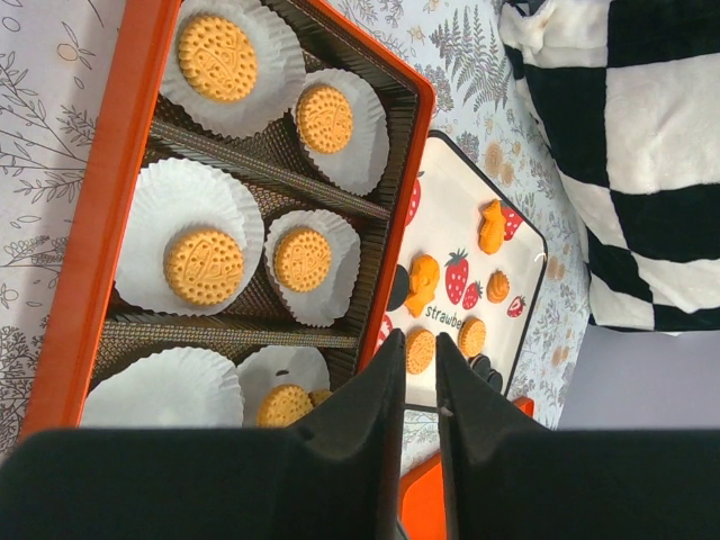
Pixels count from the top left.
In a right-to-left scan of the image, is the round cookie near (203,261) met after or before the midpoint?
Answer:
after
If this photo were printed across a two-page spread, which page would the round cookie be on, left or right?
Answer:
left
